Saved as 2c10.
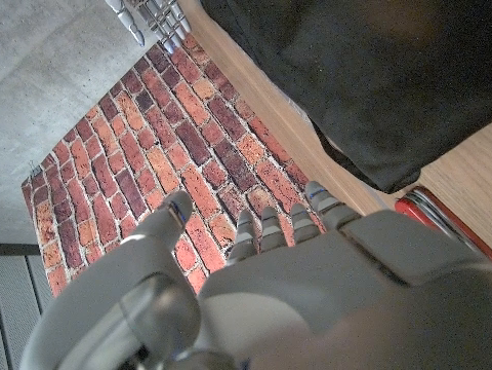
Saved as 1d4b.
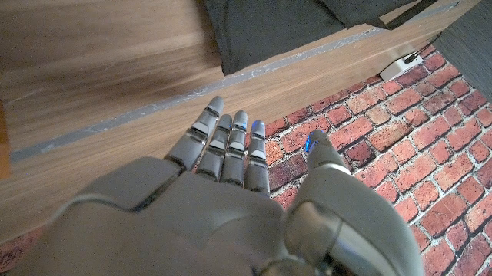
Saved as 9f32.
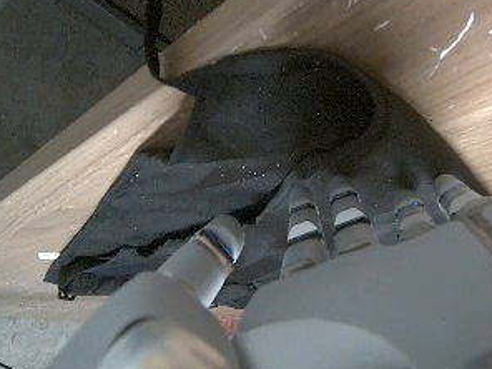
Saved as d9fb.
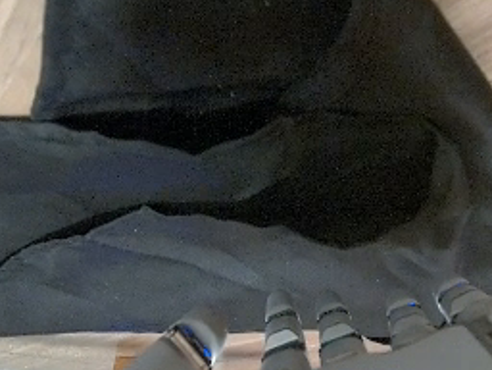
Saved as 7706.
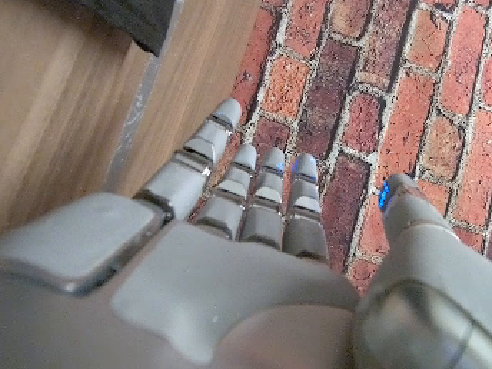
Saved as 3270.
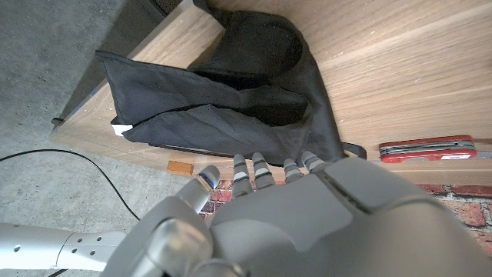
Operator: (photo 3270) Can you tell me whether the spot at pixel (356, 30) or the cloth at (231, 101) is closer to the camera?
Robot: spot at pixel (356, 30)
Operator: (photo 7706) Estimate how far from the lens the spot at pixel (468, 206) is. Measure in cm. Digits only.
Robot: 46.6
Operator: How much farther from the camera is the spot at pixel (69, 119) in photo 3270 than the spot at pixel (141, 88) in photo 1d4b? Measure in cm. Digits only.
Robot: 27.3
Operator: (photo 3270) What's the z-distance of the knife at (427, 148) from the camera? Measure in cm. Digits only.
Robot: 28.3
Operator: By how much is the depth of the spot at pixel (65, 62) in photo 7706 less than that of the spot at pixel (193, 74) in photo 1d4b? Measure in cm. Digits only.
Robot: 4.7
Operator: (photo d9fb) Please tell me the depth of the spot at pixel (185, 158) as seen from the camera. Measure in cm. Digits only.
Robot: 18.7
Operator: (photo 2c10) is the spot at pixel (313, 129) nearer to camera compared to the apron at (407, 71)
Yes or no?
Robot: No
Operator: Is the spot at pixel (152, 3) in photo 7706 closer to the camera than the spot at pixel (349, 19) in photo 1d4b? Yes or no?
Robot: Yes
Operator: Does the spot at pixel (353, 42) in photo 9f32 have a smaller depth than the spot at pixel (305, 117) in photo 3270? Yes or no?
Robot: Yes
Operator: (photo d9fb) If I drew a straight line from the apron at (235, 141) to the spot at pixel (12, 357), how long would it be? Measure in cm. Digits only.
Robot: 79.0
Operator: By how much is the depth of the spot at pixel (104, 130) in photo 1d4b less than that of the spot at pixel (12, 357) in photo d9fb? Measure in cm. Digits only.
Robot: 56.8
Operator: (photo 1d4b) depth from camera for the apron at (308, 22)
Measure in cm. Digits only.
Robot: 19.9
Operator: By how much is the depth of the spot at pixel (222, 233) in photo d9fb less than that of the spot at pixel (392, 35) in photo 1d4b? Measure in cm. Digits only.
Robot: 18.9
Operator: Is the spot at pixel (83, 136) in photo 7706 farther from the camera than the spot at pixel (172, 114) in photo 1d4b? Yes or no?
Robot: No
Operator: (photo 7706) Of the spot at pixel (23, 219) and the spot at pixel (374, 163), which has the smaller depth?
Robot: spot at pixel (23, 219)
